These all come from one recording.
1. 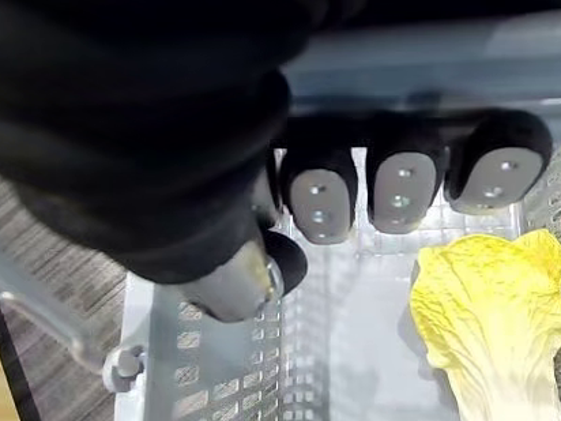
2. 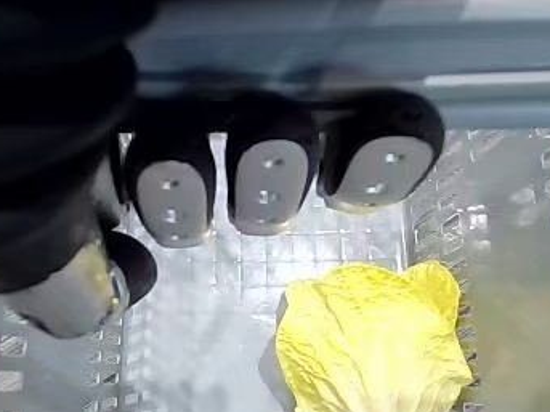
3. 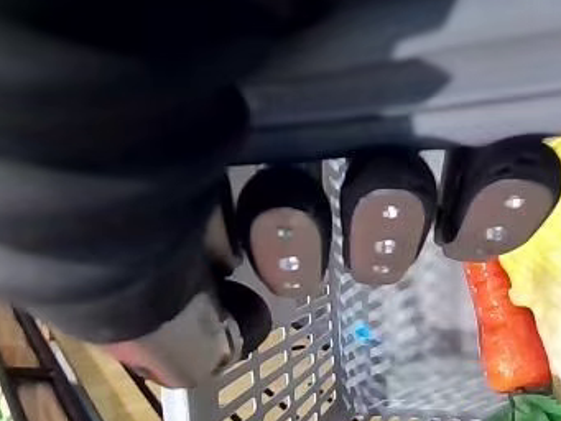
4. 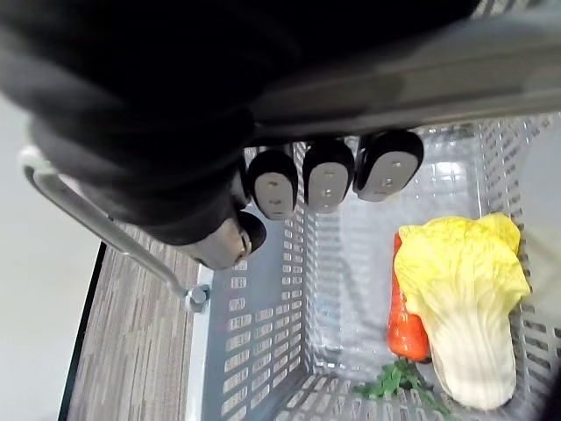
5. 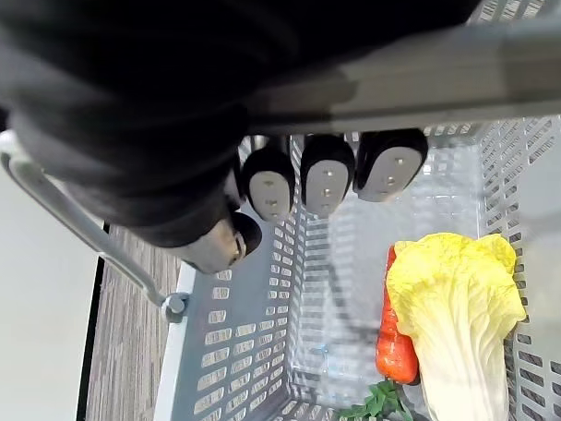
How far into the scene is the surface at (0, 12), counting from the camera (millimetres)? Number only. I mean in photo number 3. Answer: 41
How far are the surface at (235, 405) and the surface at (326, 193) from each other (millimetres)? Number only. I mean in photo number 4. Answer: 193
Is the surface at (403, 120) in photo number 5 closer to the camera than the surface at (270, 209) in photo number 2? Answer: Yes
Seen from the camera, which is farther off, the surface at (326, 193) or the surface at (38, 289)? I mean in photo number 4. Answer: surface at (38, 289)
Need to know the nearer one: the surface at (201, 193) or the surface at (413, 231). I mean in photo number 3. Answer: surface at (201, 193)
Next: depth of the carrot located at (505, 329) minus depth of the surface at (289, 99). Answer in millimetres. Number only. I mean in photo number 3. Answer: 218
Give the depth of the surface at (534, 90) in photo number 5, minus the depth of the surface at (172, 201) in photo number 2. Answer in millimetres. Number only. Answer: -29
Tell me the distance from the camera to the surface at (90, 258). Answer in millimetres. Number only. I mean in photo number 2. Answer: 75
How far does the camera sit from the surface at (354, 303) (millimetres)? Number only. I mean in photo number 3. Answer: 362
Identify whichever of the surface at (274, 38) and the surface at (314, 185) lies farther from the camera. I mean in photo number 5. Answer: surface at (314, 185)
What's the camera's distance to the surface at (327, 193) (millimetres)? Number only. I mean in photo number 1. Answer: 89
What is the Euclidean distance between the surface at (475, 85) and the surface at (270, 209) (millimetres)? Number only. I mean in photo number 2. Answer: 39
